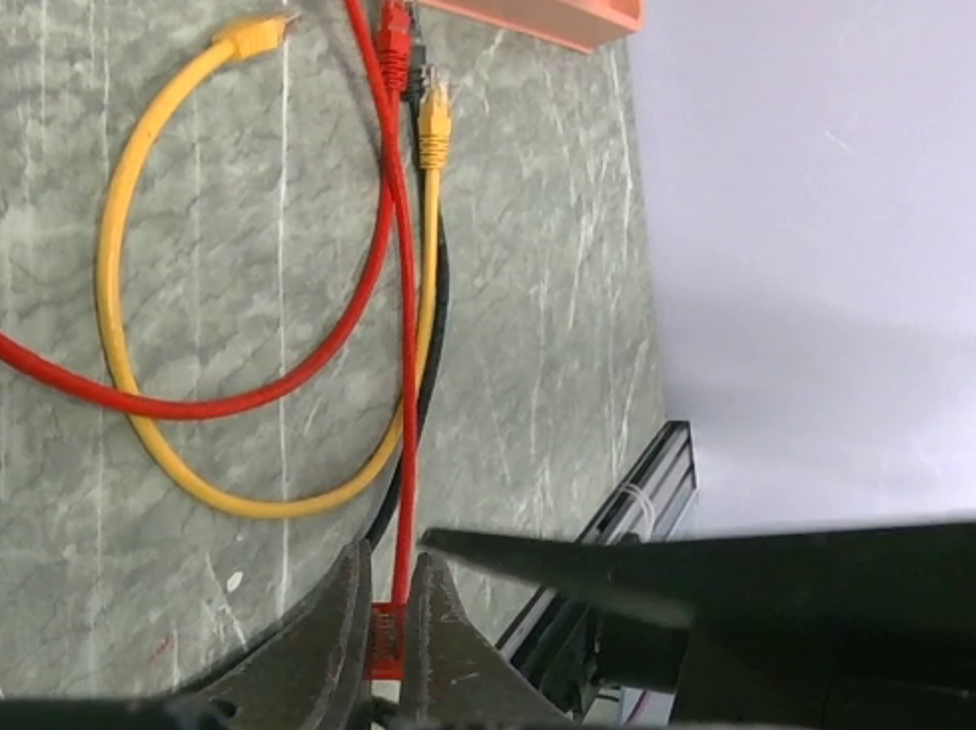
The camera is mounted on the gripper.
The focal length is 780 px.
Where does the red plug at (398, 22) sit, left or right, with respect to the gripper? I'm going with left.
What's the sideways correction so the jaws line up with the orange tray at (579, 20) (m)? That's 0.086 m right.
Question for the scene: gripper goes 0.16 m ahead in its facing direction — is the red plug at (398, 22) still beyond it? yes
